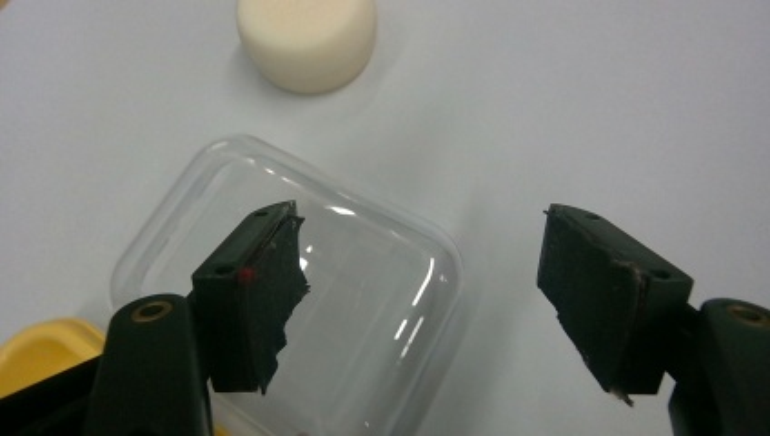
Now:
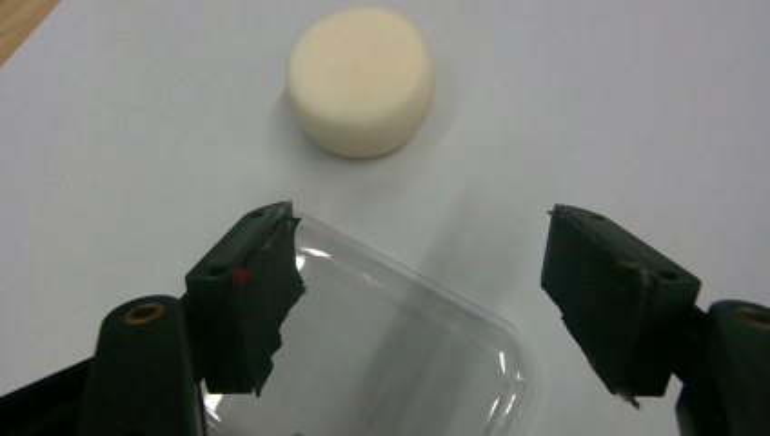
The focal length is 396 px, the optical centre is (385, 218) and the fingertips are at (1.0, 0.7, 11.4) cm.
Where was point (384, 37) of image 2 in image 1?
out of view
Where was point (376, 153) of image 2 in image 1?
[325, 88]
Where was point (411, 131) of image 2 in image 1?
[356, 67]
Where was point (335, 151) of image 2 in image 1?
[287, 88]
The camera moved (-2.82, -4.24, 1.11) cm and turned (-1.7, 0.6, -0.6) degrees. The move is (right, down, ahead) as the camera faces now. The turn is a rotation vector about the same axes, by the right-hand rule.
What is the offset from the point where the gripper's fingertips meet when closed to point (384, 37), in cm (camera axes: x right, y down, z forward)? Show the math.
Same point in image 1: out of view, so can't triangulate
Estimated depth: about 17.0 cm
Right of the camera = (x - centre x) * depth / focal length = (384 - 385) * 17.0 / 396 = 0.0 cm
Down from the camera = (y - centre y) * depth / focal length = (37 - 218) * 17.0 / 396 = -7.8 cm
From the fingertips = (right, down, depth) - fingertips = (0.0, -7.8, 17.0) - (1.0, 0.7, 11.4) = (-1.0, -8.5, 5.6) cm
Would the fingertips close on that exact spot? no
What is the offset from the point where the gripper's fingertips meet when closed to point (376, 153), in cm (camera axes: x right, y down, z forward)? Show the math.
Same point in image 1: (325, 88)
Lens distortion: small
Corrected for the turn = (325, 88) rotated by (1.7, -0.6, 0.6) degrees = (322, 74)
Parallax in y = 74 - 153 = -79 px
Pixels from centre = 74 - 218 = -144 px
Depth = (focal length * move down - pixels from centre * move ahead) / parallax = (396 * (-4.24) - (-144) * 1.11) / (-79) = (-1679.04 - (-159.84)) / (-79) = -1519.2 / (-79) = 19.2 cm
Right of the camera = (x - centre x) * depth / focal length = (376 - 385) * 19.2 / 396 = -0.4 cm
Down from the camera = (y - centre y) * depth / focal length = (153 - 218) * 19.2 / 396 = -3.2 cm
From the fingertips = (right, down, depth) - fingertips = (-0.4, -3.2, 19.2) - (1.0, 0.7, 11.4) = (-1.4, -3.9, 7.8) cm
Would the fingertips close on that exact spot? no
